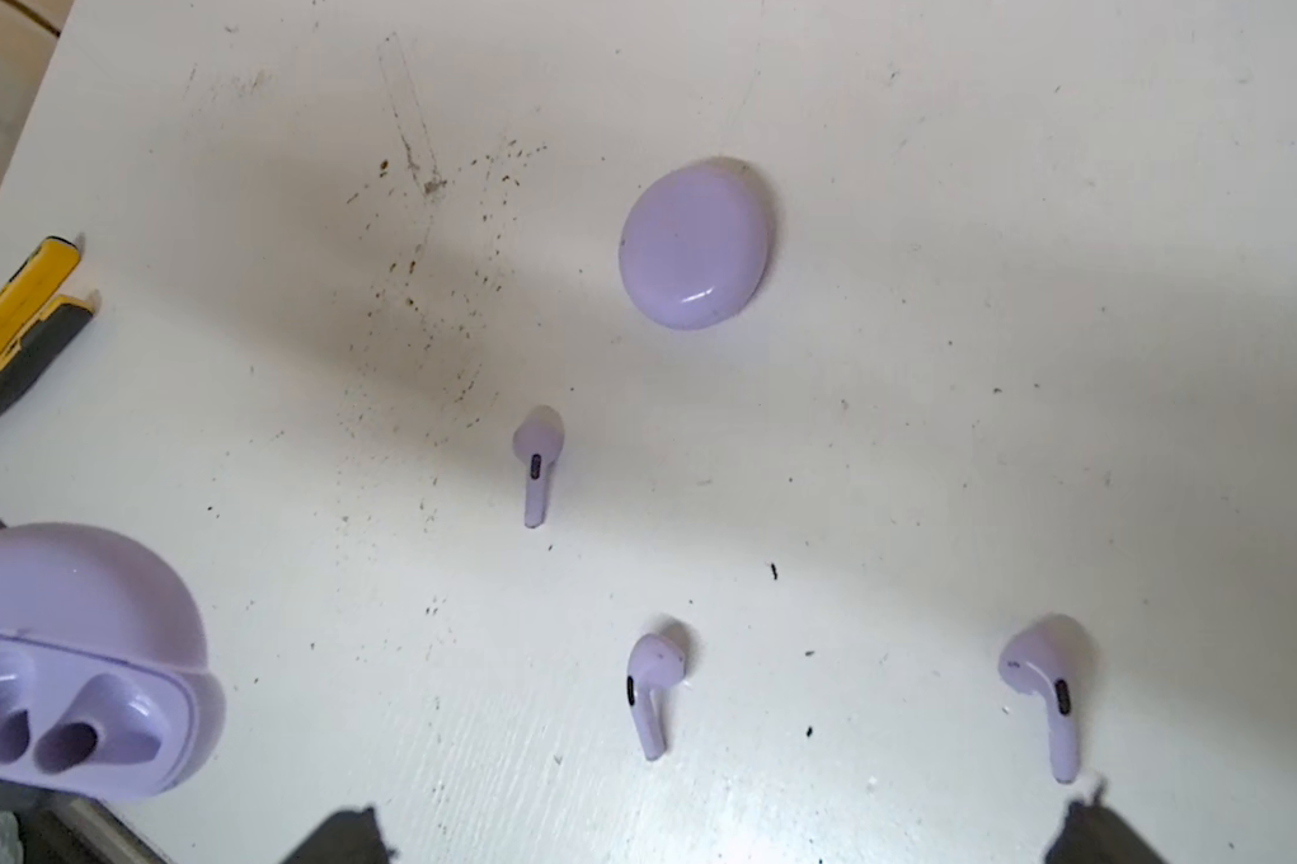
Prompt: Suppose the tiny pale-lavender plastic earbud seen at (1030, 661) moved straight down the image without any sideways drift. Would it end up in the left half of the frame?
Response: no

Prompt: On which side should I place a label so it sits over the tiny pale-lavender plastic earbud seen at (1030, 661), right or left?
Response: right

